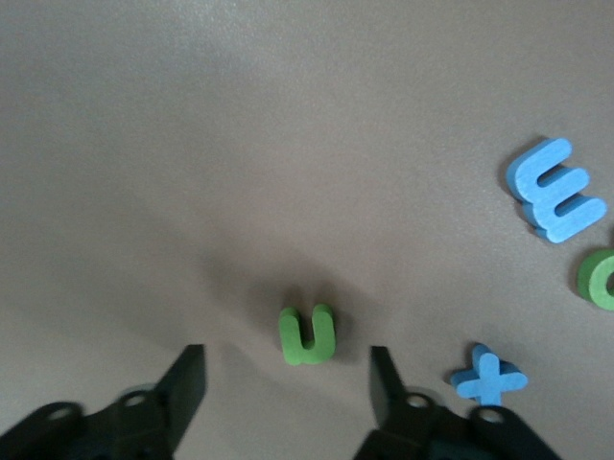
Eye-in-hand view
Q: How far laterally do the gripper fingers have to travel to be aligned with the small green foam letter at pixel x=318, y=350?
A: 0.6 in right
